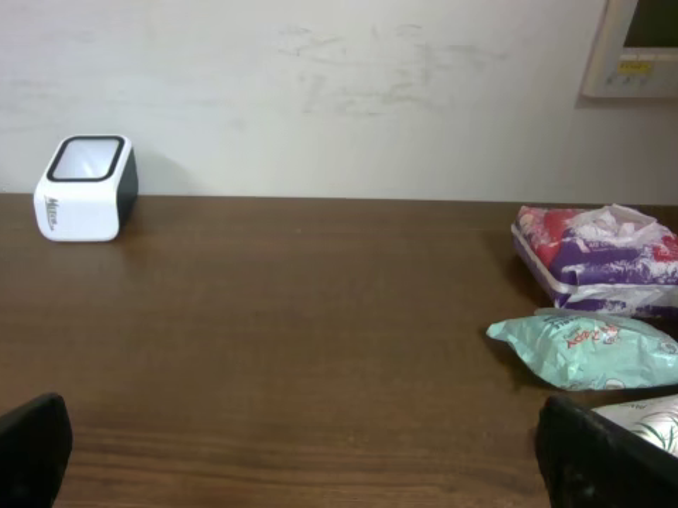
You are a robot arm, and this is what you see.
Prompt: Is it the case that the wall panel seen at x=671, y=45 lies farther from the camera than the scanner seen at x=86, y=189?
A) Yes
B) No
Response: A

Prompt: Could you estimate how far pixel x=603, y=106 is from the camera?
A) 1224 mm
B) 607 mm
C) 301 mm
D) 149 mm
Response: B

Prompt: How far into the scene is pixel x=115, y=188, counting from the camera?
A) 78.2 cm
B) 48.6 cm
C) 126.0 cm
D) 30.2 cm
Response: B

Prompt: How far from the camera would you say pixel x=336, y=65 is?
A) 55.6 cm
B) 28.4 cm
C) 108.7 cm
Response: A

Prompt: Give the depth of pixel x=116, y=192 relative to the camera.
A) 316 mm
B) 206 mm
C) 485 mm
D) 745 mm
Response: C

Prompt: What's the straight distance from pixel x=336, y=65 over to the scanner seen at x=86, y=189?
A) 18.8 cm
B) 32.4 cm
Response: B

